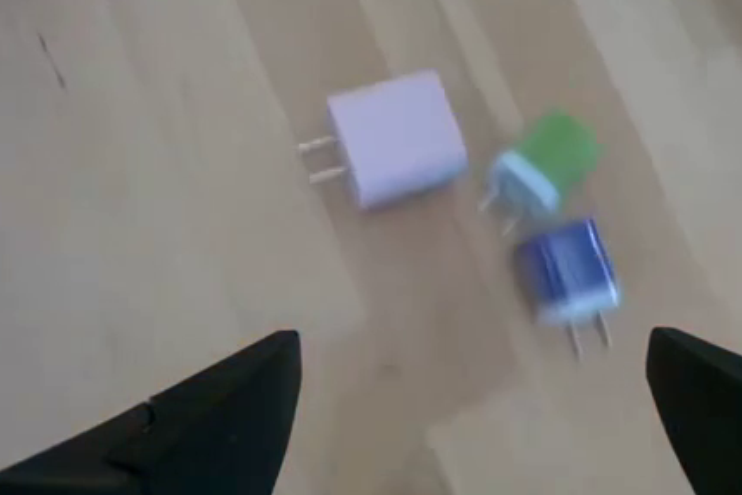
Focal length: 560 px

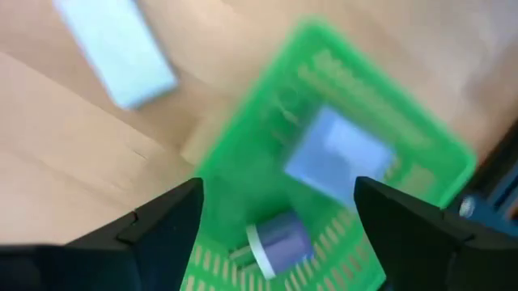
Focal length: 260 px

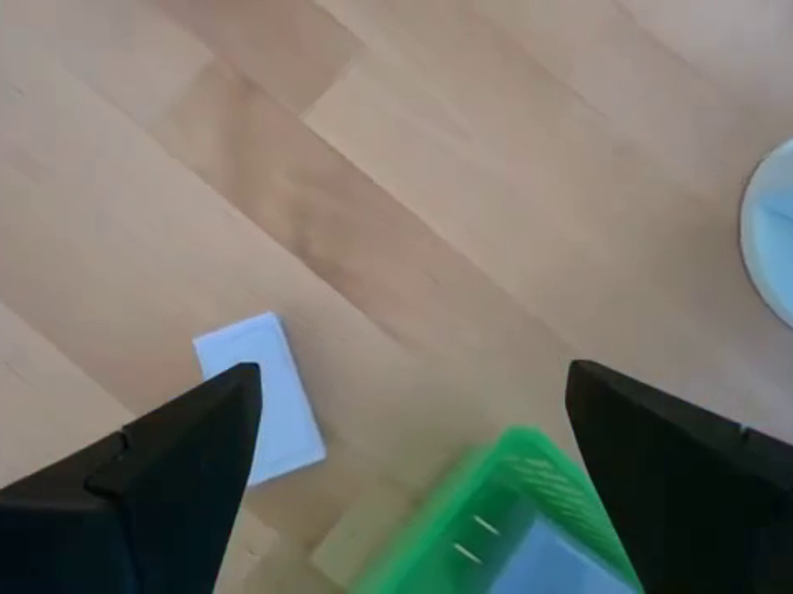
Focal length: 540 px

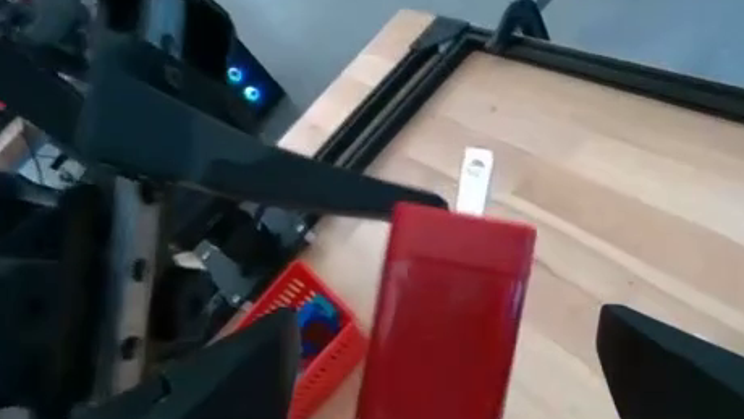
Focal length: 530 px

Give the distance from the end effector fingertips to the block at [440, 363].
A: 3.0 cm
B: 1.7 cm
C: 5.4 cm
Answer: B: 1.7 cm
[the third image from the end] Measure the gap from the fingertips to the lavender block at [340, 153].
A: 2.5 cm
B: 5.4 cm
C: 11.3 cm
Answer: B: 5.4 cm
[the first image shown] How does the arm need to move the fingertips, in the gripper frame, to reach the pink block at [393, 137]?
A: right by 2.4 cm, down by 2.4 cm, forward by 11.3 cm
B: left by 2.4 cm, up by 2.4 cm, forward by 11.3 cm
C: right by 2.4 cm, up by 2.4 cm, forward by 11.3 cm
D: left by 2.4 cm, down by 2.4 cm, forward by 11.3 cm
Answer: B: left by 2.4 cm, up by 2.4 cm, forward by 11.3 cm
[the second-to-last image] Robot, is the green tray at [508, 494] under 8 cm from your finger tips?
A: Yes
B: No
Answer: B: No
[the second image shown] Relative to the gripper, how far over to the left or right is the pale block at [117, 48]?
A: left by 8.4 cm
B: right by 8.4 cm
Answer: A: left by 8.4 cm
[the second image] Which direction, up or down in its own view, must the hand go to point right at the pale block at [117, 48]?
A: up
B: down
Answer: A: up
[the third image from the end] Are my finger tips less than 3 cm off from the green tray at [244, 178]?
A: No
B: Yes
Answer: A: No
